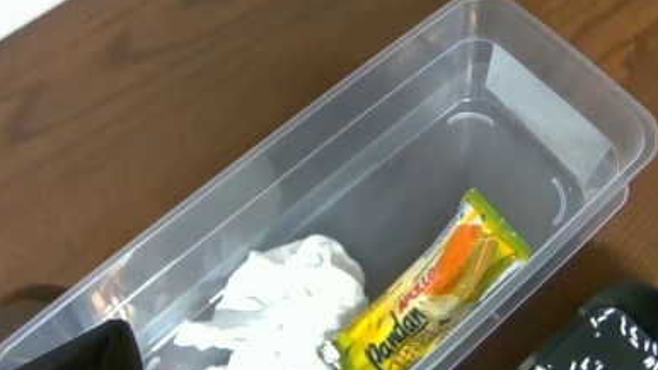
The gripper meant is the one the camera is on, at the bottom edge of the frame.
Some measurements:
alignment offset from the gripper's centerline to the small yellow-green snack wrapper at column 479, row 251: Right: 0.047 metres and down: 0.117 metres.
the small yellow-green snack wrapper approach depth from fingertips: 0.214 metres.
